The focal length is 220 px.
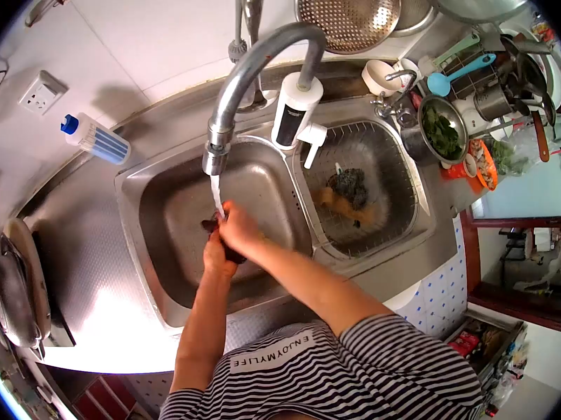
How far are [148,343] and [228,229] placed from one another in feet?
1.195

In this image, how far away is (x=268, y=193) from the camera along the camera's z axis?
2.010ft

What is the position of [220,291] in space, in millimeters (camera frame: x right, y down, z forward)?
(-111, 151, 367)

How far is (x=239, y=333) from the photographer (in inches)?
16.19

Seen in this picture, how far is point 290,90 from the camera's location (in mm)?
258

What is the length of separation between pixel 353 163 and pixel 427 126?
25.3 cm

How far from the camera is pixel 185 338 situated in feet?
0.971

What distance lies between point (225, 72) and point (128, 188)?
13.38 inches

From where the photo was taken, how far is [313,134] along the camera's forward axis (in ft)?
1.264

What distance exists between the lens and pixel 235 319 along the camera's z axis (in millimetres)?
415

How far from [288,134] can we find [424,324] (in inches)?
70.53

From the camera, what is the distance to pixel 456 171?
49.4cm

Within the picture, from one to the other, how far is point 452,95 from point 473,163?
21.5 cm

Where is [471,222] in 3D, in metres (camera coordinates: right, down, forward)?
(1.889, 0.096, 1.491)

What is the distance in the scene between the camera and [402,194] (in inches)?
21.17

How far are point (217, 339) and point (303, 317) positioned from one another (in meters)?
0.209

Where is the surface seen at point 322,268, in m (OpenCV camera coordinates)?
(0.070, 0.097, 0.342)

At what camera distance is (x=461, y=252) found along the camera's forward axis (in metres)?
1.397
